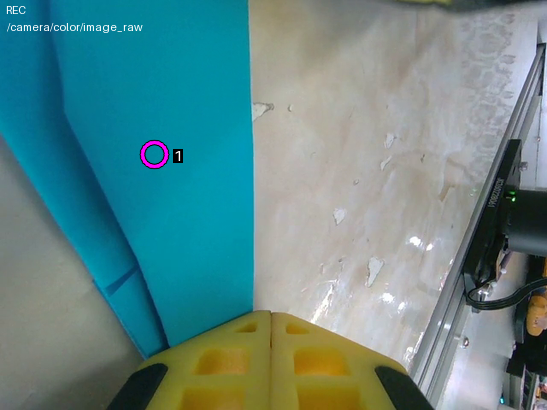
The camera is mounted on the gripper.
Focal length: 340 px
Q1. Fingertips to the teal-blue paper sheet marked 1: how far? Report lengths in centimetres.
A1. 5.9

